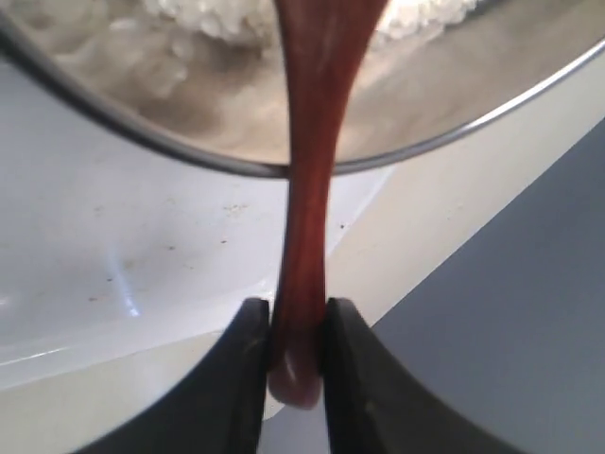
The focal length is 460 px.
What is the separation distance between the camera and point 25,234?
0.520ft

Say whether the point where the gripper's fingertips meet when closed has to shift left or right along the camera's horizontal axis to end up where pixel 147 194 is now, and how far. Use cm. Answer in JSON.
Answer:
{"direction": "left", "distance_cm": 5.5}

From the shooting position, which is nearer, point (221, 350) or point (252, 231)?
point (221, 350)

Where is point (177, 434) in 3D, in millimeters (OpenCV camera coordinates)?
(-16, 30, 62)

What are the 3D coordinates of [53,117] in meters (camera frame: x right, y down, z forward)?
(-0.067, -0.024, 0.128)

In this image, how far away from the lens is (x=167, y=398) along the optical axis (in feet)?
0.240

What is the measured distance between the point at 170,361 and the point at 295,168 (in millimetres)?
276

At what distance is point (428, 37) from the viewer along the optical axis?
0.109 meters

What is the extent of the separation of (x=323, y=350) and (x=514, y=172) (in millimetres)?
264

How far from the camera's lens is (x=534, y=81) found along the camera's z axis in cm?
10.3

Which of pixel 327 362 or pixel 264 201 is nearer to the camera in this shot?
pixel 327 362

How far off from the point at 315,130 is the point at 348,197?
5.88 inches

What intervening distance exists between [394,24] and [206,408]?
87mm

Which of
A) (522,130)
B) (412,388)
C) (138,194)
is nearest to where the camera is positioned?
(412,388)

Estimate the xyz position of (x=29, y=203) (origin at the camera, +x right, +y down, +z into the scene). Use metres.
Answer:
(-0.086, -0.001, 0.149)

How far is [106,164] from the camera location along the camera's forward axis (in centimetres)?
14.9

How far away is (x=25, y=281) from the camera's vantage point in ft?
0.584

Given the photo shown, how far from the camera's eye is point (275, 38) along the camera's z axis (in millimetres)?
94

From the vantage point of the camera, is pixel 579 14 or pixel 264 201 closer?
pixel 579 14

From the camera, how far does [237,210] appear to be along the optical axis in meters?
0.203

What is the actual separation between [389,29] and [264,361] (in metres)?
0.078

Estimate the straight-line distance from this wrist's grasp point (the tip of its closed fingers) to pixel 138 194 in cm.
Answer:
8.3

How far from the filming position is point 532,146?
0.300 meters

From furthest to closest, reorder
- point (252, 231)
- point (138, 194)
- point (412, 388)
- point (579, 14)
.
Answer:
point (252, 231), point (138, 194), point (579, 14), point (412, 388)

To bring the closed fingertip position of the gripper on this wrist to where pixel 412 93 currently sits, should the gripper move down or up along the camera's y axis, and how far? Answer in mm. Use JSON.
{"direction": "up", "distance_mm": 58}

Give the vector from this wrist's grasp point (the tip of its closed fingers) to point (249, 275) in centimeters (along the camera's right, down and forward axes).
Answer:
(-2.9, 0.6, 14.2)

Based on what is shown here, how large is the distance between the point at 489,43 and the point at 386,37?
23mm
